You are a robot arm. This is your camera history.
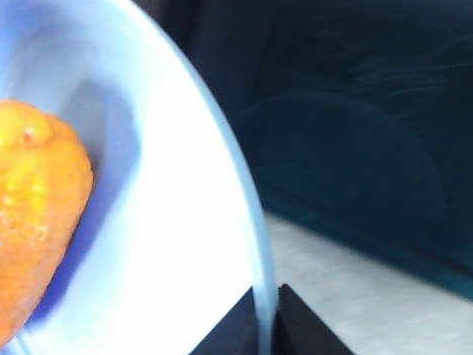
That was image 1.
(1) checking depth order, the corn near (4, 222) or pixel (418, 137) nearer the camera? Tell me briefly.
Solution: the corn near (4, 222)
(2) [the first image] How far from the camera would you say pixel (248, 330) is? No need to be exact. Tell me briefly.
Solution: Roughly 0.09 m from the viewpoint.
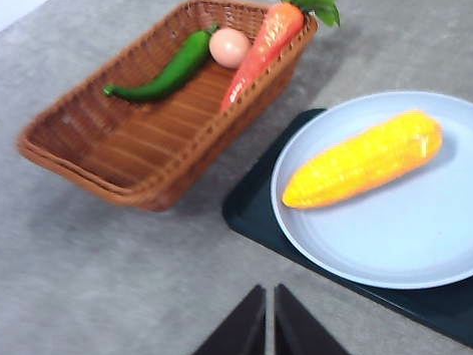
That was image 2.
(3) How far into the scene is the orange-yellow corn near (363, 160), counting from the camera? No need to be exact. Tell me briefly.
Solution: 0.35 m, roughly.
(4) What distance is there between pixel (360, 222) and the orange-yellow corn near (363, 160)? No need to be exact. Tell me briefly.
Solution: Around 0.05 m.
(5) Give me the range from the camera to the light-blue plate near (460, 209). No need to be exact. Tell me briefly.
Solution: The light-blue plate near (460, 209) sits about 0.34 m away.
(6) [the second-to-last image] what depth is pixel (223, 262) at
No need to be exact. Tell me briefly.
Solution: Roughly 0.14 m from the viewpoint.
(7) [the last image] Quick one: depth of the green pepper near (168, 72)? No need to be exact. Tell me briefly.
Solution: Close to 0.52 m.
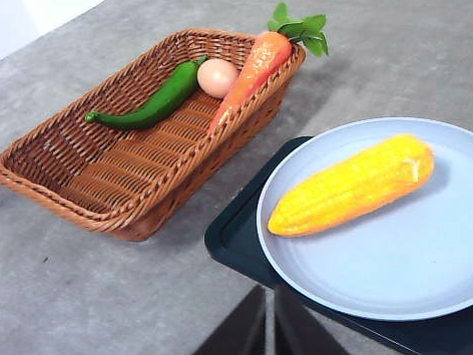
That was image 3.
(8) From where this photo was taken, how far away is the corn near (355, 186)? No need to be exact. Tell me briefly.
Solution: Close to 0.33 m.
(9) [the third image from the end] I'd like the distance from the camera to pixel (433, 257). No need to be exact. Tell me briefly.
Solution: Its depth is about 0.20 m.
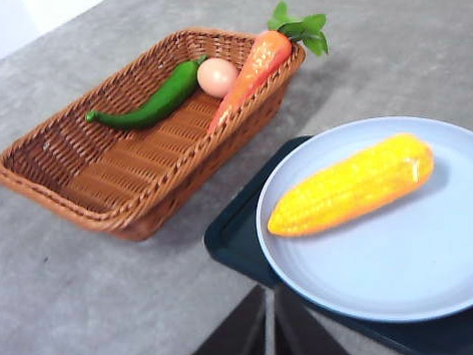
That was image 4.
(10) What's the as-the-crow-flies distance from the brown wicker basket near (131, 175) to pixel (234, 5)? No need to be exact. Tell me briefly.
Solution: Roughly 0.43 m.
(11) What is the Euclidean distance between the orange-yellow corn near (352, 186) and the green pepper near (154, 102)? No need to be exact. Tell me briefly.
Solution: ~0.27 m
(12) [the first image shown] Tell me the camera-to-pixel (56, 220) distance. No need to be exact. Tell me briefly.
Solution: 0.16 m.
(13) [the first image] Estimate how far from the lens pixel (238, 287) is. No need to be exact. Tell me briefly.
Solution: Approximately 0.13 m.
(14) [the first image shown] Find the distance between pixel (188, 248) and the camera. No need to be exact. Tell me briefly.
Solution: 0.15 m, roughly.
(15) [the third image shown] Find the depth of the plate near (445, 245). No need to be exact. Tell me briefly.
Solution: 0.32 m or so.
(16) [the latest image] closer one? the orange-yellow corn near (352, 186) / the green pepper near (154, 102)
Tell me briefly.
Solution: Should be the orange-yellow corn.
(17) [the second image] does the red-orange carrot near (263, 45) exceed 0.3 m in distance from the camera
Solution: Yep
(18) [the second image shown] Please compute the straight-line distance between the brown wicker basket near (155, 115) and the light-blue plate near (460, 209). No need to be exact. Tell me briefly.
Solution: About 0.33 m.
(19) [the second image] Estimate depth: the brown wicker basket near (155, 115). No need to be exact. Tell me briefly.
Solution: Roughly 0.52 m.
